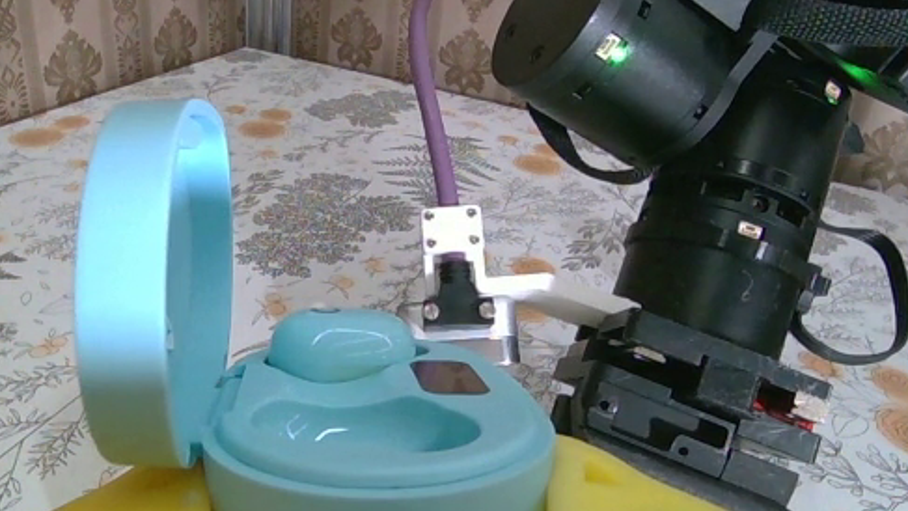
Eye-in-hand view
- To place a cup beside the lid near 155,215 on the side away from the earbud near 317,345, should it go right or left of the lid near 155,215 in the image?
- Left.
- If this photo were printed on thin paper and held up to a light, would the earbud near 317,345 look to the right or left of the lid near 155,215 when seen from the back?
- Left.
